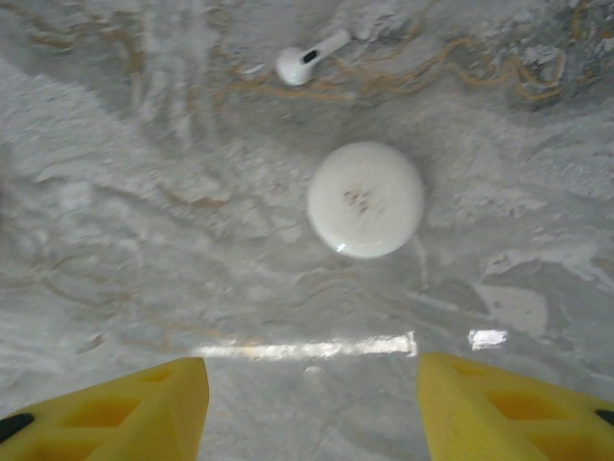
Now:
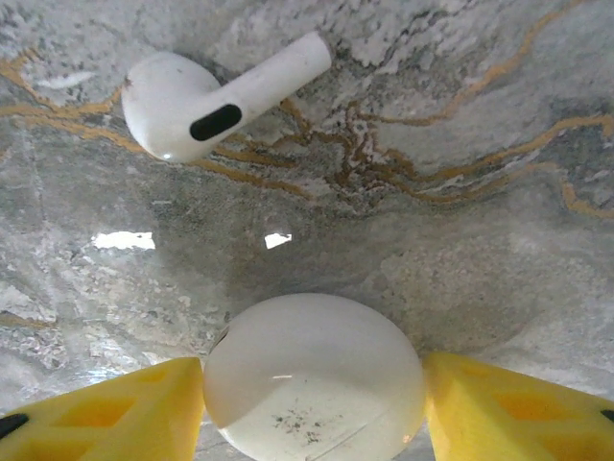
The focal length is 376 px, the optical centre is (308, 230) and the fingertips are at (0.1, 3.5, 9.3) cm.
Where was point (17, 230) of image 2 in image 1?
[223, 143]
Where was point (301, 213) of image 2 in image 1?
[346, 110]
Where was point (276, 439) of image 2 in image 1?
[344, 211]
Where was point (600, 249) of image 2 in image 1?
[491, 102]
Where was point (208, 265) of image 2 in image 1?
[307, 146]
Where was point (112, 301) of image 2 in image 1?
[258, 180]
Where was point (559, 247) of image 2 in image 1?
[471, 104]
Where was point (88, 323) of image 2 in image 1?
[245, 197]
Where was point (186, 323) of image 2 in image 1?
[295, 187]
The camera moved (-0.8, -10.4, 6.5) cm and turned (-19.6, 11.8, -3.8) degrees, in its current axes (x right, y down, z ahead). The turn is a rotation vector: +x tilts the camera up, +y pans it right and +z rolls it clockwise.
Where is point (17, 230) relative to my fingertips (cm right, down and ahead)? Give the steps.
Same point in image 1: (223, 143)
Lens distortion: small
Without the rotation = (223, 143) rotated by (19.6, -11.8, 3.8) degrees = (126, -36)
Parallax in y = -36 - 230 = -266 px
Pixels from centre = -36 - 230 = -266 px
Depth = (focal length × move down - pixels from centre × move ahead) / parallax = (376 × (-10.4) - (-266) × 6.5) / (-266) = (-3910.4 - (-1729)) / (-266) = -2181.4 / (-266) = 8.2 cm
Right of the camera = (x - centre x) × depth / focal length = (17 - 308) × 8.2 / 376 = -6.3 cm
Down from the camera = (y - centre y) × depth / focal length = (230 - 230) × 8.2 / 376 = 0.0 cm
Offset = (right, down, depth) - fingertips = (-6.3, 0.0, 8.2) - (0.1, 3.5, 9.3) = (-6.4, -3.5, -1.1) cm
If I closed now, would that point be between the fingertips? no
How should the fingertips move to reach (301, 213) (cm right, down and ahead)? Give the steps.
Same point in image 1: (346, 110)
Lens distortion: small
Without the rotation = (346, 110) rotated by (19.6, -11.8, 3.8) degrees = (282, -55)
Parallax in y = -55 - 213 = -268 px
Pixels from centre = -55 - 230 = -285 px
Depth = (focal length × move down - pixels from centre × move ahead) / parallax = (376 × (-10.4) - (-285) × 6.5) / (-268) = (-3910.4 - (-1852.5)) / (-268) = -2057.9 / (-268) = 7.7 cm
Right of the camera = (x - centre x) × depth / focal length = (301 - 308) × 7.7 / 376 = -0.1 cm
Down from the camera = (y - centre y) × depth / focal length = (213 - 230) × 7.7 / 376 = -0.3 cm
Offset = (right, down, depth) - fingertips = (-0.1, -0.3, 7.7) - (0.1, 3.5, 9.3) = (-0.2, -3.8, -1.6) cm
If I closed now, would that point be between the fingertips? no
